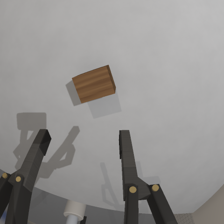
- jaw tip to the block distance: 10.8 centimeters
